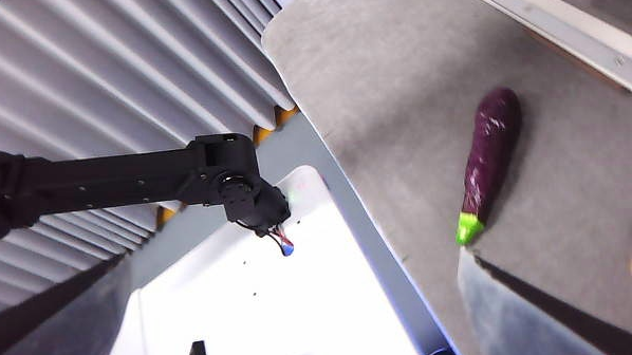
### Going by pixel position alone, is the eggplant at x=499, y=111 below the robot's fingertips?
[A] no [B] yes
A

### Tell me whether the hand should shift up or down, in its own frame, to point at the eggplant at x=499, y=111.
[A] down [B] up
A

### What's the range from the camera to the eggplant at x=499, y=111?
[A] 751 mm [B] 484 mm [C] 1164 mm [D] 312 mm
B

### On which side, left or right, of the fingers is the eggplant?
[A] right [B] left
A

